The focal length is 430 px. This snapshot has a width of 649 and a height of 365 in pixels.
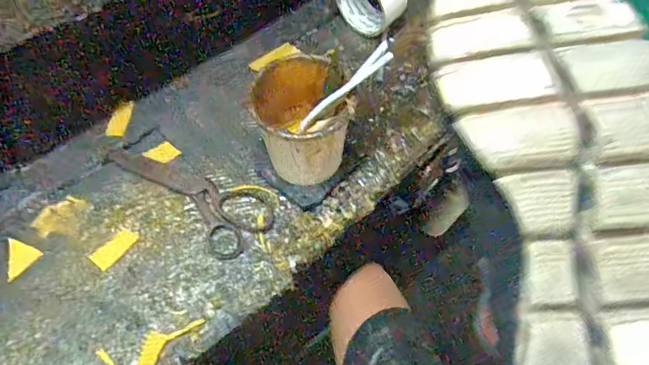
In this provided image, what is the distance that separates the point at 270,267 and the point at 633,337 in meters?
0.292

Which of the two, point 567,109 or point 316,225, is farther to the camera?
point 316,225

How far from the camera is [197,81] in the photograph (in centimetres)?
52.1

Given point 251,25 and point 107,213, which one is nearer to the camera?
point 107,213

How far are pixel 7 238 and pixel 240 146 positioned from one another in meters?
0.244

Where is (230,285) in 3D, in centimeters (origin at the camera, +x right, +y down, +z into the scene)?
(-9.0, 9.8, 41.0)

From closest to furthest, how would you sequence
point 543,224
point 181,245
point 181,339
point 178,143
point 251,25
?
point 543,224
point 181,339
point 181,245
point 178,143
point 251,25

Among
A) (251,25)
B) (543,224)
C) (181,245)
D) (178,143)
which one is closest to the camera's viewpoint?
(543,224)

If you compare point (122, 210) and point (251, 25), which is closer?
point (122, 210)

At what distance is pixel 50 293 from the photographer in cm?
40.3

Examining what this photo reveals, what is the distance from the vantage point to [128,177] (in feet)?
1.515

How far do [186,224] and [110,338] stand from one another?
4.79 inches

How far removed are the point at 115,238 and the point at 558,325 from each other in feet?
1.284

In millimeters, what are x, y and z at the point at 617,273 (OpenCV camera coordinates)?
(143, 45, 209)

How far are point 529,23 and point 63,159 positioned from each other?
0.459 meters

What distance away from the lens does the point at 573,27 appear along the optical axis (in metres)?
0.222

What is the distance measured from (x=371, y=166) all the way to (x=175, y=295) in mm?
237

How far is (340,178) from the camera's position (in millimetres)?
462

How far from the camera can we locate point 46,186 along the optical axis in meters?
0.448

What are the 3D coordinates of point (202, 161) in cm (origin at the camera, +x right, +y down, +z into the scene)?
(-13.4, -2.3, 47.0)

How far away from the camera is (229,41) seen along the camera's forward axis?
0.542 metres

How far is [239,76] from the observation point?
0.538m

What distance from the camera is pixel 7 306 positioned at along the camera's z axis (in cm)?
39.4
